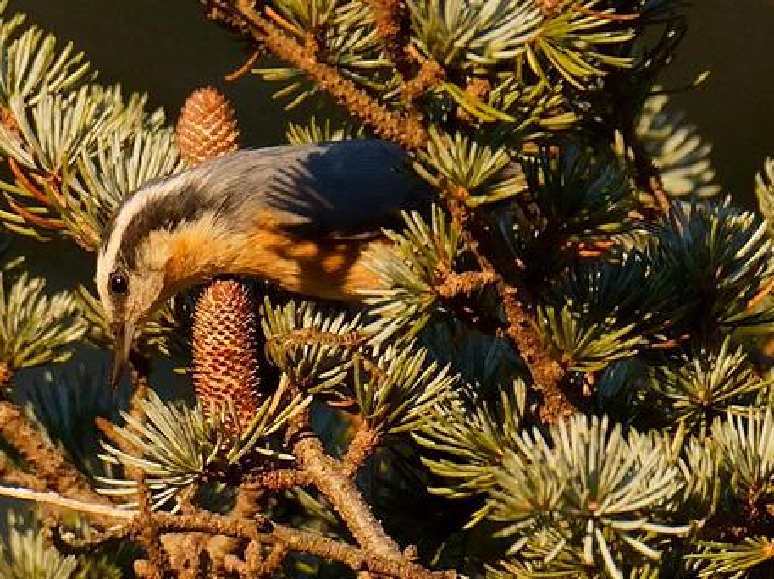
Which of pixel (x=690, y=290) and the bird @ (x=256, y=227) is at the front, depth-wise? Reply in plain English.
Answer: The nearer one is pixel (x=690, y=290).
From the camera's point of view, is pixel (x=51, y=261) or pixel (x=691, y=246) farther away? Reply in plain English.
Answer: Probably pixel (x=51, y=261).
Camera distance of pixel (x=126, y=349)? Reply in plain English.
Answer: Close to 48.4 centimeters.
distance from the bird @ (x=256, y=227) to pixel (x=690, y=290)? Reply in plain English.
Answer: I'd say 16.9 centimeters.
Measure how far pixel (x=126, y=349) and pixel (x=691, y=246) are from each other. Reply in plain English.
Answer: Somewhere around 12.5 centimeters.
